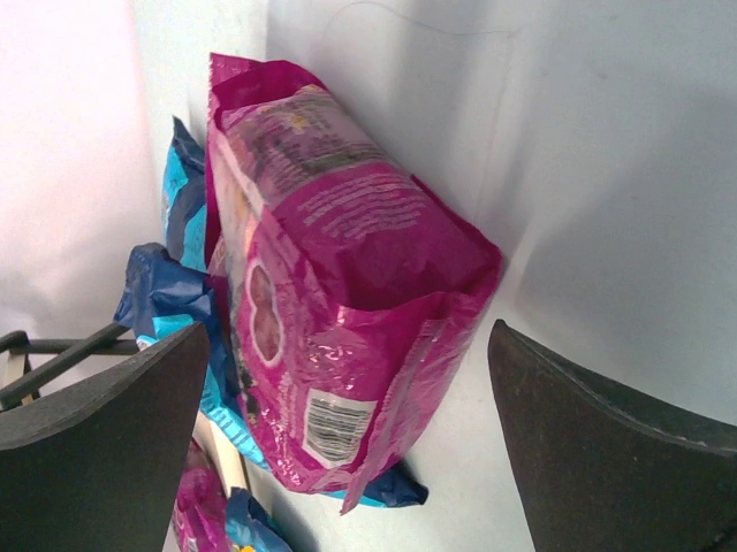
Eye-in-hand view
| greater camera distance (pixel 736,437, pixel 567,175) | pixel 567,175 |
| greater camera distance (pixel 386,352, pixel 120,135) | pixel 120,135 |
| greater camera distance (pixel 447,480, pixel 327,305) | pixel 447,480 |
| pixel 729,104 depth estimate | 10.0 centimeters |
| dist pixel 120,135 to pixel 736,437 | 68.3 centimeters |
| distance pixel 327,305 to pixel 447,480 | 12.9 centimeters |
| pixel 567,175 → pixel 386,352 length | 6.9 centimeters |
